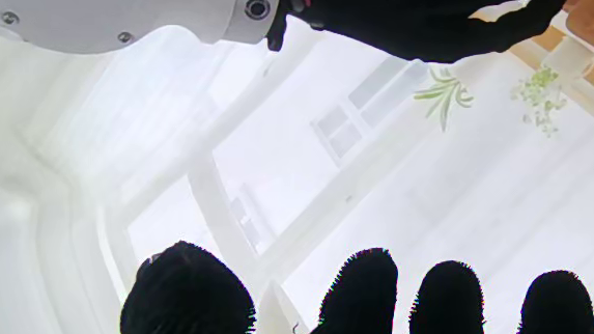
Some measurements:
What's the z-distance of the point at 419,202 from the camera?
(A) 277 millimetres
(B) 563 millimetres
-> B
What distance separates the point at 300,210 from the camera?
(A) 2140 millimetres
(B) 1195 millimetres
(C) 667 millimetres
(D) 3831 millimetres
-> C
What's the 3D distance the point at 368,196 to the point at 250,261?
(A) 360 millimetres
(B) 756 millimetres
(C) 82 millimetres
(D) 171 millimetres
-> D
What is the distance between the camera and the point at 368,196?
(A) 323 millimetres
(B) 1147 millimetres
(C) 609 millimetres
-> C
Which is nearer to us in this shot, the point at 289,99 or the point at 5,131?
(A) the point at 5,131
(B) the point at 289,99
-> B
